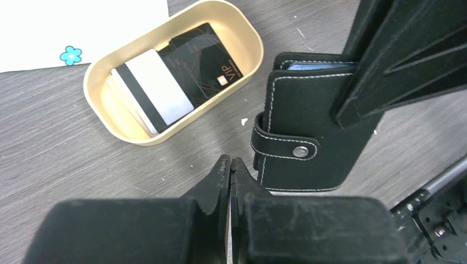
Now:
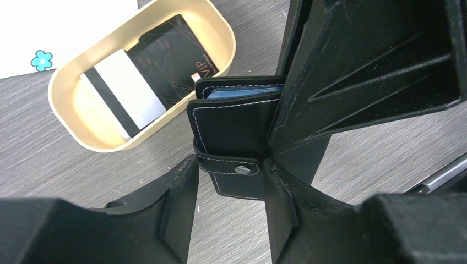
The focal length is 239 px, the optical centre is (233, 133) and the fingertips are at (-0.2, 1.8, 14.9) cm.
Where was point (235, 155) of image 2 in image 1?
[297, 134]
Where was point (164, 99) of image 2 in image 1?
[192, 98]
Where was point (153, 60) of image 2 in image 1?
[182, 61]
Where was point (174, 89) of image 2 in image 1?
[201, 89]
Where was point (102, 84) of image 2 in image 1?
[133, 80]
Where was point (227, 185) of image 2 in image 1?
[273, 174]
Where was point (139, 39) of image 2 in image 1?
[169, 41]
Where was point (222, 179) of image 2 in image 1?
[272, 166]
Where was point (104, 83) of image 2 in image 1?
[135, 79]
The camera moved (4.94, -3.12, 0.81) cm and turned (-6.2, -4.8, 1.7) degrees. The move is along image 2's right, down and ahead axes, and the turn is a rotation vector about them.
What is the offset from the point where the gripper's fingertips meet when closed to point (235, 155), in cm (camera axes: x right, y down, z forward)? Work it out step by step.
Match in image 1: (297, 134)
Lens distortion: small
Corrected for the turn = (297, 134) rotated by (6.2, 4.8, -1.7) degrees = (319, 105)
Parallax in x = 319 - 235 = 84 px
Pixels from centre = 319 - 233 = 86 px
Depth = (focal length * move right - pixels from centre * move ahead) / parallax = (239 * 4.94 - 86 * 0.81) / 84 = (1180.66 - 69.66) / 84 = 1111 / 84 = 13.2 cm
Right of the camera = (x - centre x) * depth / focal length = (235 - 233) * 13.2 / 239 = 0.1 cm
Down from the camera = (y - centre y) * depth / focal length = (155 - 133) * 13.2 / 239 = 1.2 cm
Offset = (right, down, depth) - fingertips = (0.1, 1.2, 13.2) - (-0.2, 1.8, 14.9) = (0.3, -0.6, -1.7) cm
Between the fingers? maybe
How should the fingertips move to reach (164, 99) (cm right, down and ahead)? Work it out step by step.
Match in image 1: (192, 98)
Lens distortion: small
Corrected for the turn = (192, 98) rotated by (6.2, 4.8, -1.7) degrees = (210, 73)
Parallax in x = 210 - 164 = 46 px
Pixels from centre = 210 - 233 = -23 px
Depth = (focal length * move right - pixels from centre * move ahead) / parallax = (239 * 4.94 - (-23) * 0.81) / 46 = (1180.66 - (-18.63)) / 46 = 1199.29 / 46 = 26.1 cm
Right of the camera = (x - centre x) * depth / focal length = (164 - 233) * 26.1 / 239 = -7.5 cm
Down from the camera = (y - centre y) * depth / focal length = (99 - 133) * 26.1 / 239 = -3.7 cm
Offset = (right, down, depth) - fingertips = (-7.5, -3.7, 26.1) - (-0.2, 1.8, 14.9) = (-7.3, -5.5, 11.2) cm
Between the fingers? no
